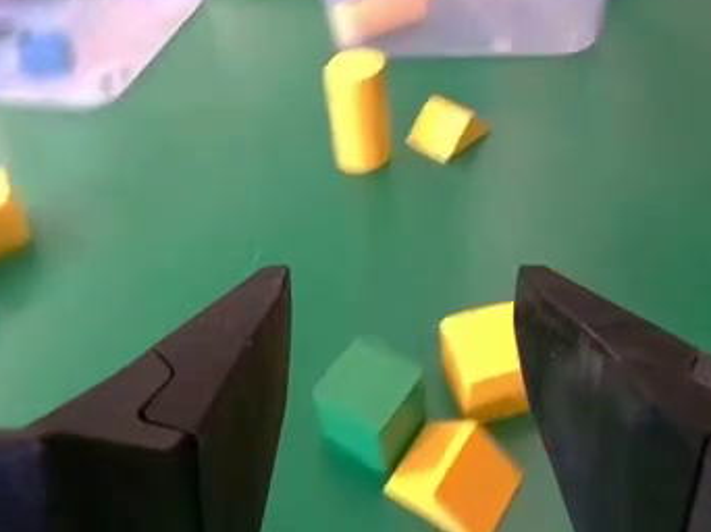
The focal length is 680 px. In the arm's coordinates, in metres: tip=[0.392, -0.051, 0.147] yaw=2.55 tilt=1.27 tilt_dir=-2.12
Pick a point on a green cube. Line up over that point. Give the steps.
Green cube: pixel (371, 397)
Going straight down, the gripper lands: below the image
Offset right in the image ≈ -0.017 m
Offset up in the image ≈ 0.066 m
Image right, in the arm's axes = (cos(yaw), sin(yaw)) = (cos(2.55), sin(2.55)) = (-0.830, 0.558)
Image up, in the arm's axes = (-sin(yaw), cos(yaw)) = (-0.558, -0.830)
Move = offset right * image right + offset up * image up = -0.017 * (-0.830, 0.558) + 0.066 * (-0.558, -0.830) = (-0.023, -0.064) m
New position = tip + move = (0.392, -0.051) + (-0.023, -0.064) = (0.369, -0.115) m
Length of the move = sqrt((-0.023)^2 + (-0.064)^2) = 0.068 m
Already lined up (within 0.02 m)? 0.068 >= 0.02, so no
